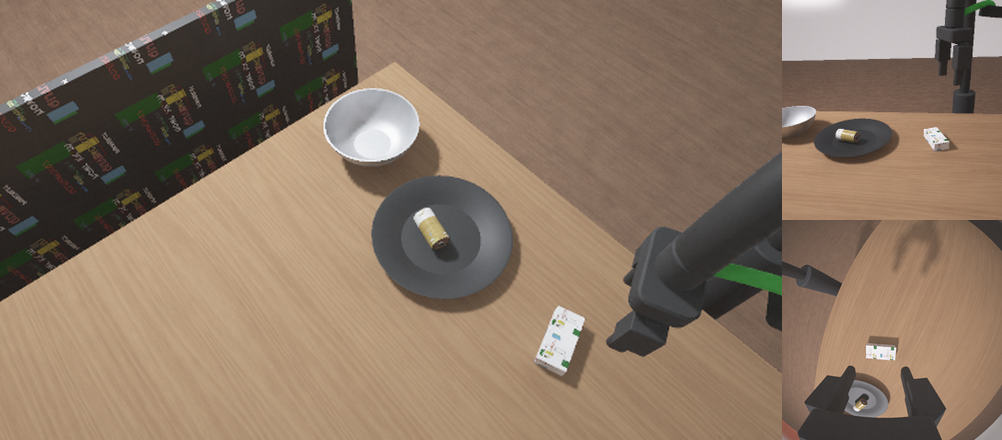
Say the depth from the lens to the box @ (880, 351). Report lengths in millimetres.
about 310 mm
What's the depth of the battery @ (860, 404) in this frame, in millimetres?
about 331 mm
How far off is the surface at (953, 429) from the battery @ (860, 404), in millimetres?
about 687 mm
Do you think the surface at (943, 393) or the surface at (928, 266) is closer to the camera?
the surface at (928, 266)
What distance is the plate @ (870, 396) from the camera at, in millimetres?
about 360 mm
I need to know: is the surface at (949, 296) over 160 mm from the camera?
yes
